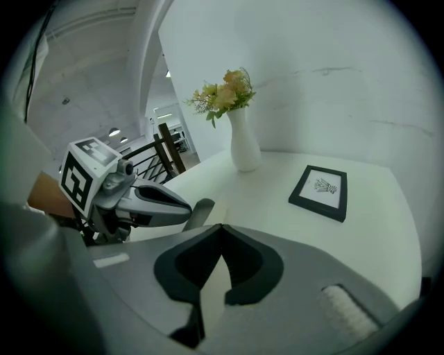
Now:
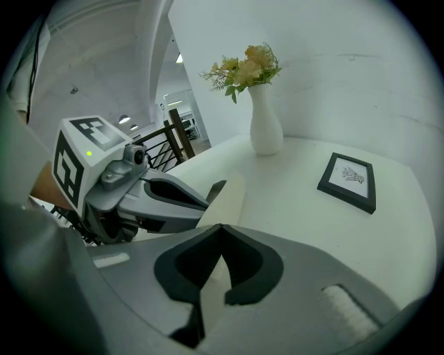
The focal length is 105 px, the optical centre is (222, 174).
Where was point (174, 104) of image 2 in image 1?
[164, 117]
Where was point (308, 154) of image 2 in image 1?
[285, 168]
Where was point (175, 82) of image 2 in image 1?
[165, 96]
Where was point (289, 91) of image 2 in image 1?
[267, 109]
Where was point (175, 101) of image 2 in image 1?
[165, 114]
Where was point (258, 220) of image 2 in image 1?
hidden
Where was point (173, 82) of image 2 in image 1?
[162, 96]
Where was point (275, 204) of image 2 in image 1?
[250, 218]
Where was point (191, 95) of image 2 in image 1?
[179, 109]
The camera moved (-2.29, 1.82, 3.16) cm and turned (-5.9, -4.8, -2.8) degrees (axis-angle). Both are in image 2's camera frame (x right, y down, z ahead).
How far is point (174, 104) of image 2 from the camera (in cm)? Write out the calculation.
Same point in image 1: (164, 117)
Lens distortion: too large to triangulate
Depth by eye ≈ 356.1 cm
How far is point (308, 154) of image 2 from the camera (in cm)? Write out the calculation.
Same point in image 1: (285, 168)
Lens distortion: too large to triangulate
Depth by eye ≈ 24.6 cm
